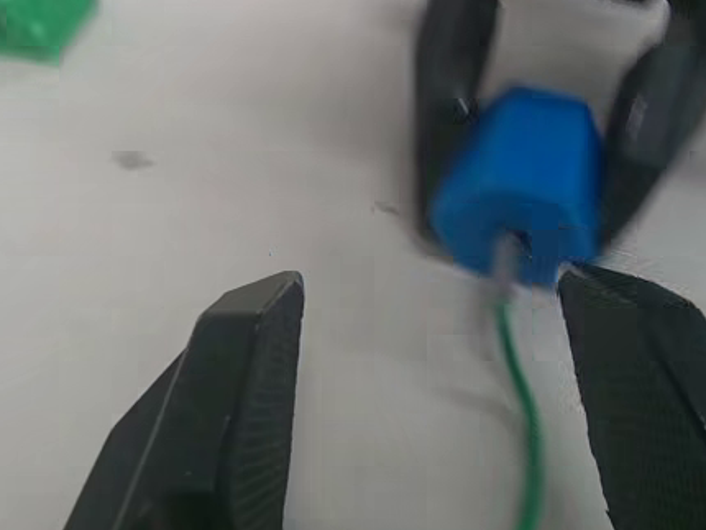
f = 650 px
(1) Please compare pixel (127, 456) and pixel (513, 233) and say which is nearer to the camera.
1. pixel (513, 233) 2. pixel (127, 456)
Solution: 2
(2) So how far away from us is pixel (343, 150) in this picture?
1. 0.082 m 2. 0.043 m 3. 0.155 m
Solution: 3
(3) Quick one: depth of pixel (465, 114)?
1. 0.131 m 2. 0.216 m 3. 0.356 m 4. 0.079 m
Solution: 1
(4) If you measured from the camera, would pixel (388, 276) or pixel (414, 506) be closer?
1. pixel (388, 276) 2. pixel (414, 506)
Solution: 2
